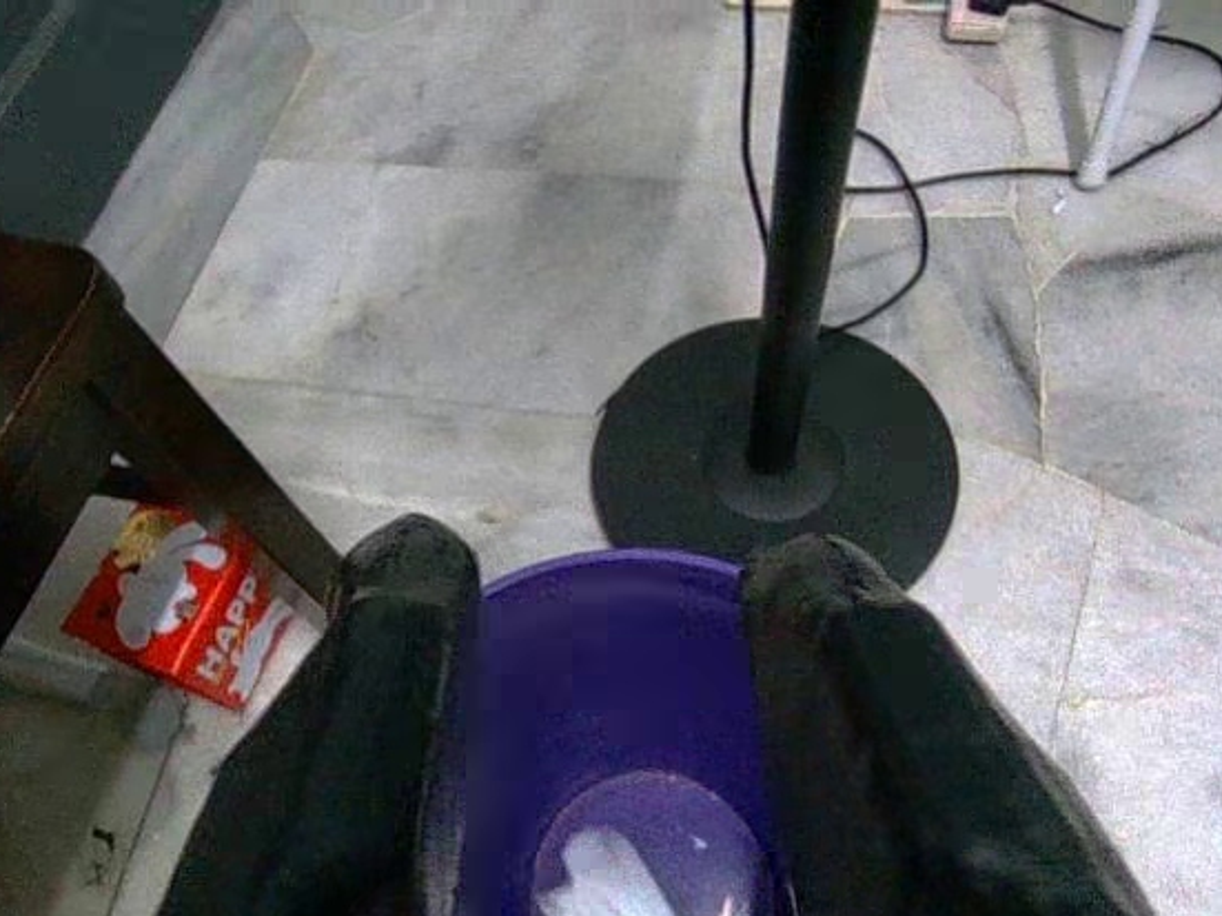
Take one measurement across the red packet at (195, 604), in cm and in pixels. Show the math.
True size ≈ 14.4 cm
Edge pixels: (106, 558), (274, 645)
Size in pixels = √((274 − 106)² + (645 − 558)²) = 189 px
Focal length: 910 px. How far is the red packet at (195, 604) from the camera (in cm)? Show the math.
Depth = focal length × true size ÷ size in pixels = 910 × 14.4 ÷ 189 = 69.3 cm
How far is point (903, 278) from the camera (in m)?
0.81
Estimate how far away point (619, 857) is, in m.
0.64
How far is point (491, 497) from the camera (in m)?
0.79
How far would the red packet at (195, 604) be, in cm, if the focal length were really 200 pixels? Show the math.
Depth = focal length × true size ÷ size in pixels = 200 × 14.4 ÷ 189 = 15.2 cm
